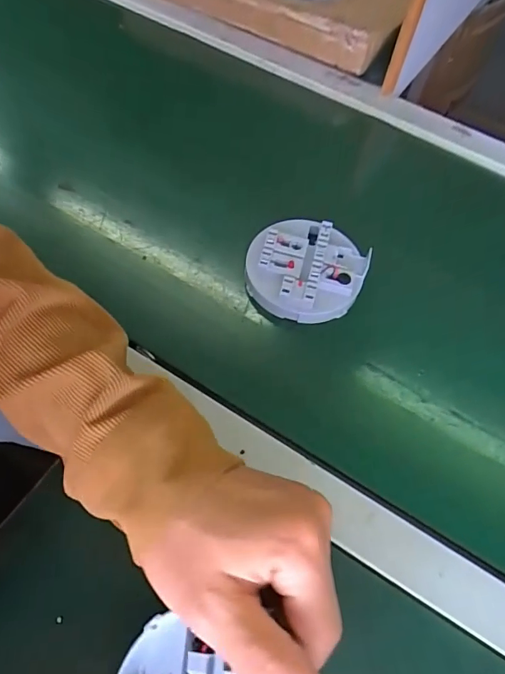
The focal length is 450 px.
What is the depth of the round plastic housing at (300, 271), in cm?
40.2
